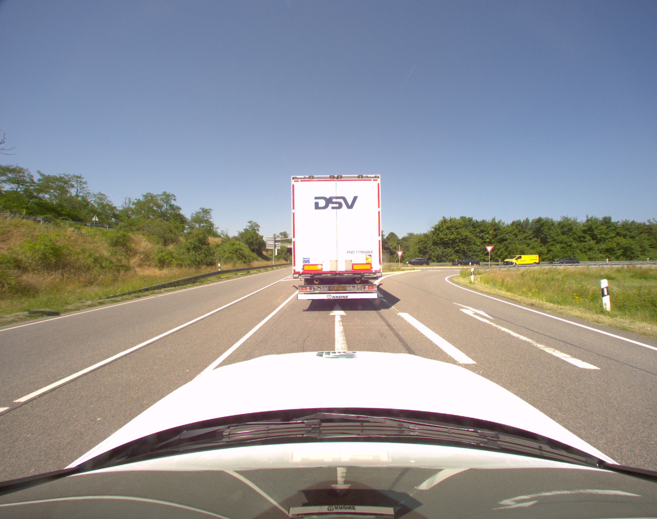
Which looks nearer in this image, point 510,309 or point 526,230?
point 510,309

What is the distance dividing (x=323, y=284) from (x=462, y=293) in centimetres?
630

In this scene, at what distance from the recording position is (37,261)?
41.1 feet

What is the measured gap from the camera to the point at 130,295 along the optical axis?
10585 millimetres

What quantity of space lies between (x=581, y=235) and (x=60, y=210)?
283 feet

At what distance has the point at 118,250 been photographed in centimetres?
1808

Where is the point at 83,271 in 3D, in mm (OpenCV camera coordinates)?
(-14651, 775, 14410)

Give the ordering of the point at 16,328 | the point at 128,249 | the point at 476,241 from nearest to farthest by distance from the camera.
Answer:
the point at 16,328, the point at 128,249, the point at 476,241

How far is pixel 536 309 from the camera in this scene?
7520 millimetres

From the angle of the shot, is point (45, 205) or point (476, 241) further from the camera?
point (476, 241)

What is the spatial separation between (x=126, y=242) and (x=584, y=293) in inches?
1298

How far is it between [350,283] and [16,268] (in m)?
13.7

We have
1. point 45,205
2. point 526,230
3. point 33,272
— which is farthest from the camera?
point 526,230

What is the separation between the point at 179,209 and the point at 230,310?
68572mm

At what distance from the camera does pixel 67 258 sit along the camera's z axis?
1432cm

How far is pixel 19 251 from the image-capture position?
12.5 m

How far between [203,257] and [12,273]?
56.3 ft

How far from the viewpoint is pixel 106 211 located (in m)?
42.5

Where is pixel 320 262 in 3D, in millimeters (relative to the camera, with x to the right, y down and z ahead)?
(-403, 142, 7502)

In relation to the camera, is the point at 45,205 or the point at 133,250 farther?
the point at 45,205

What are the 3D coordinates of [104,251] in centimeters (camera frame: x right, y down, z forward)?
(-1650, -47, 1776)

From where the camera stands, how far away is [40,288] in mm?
11101

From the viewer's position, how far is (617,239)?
48773 mm
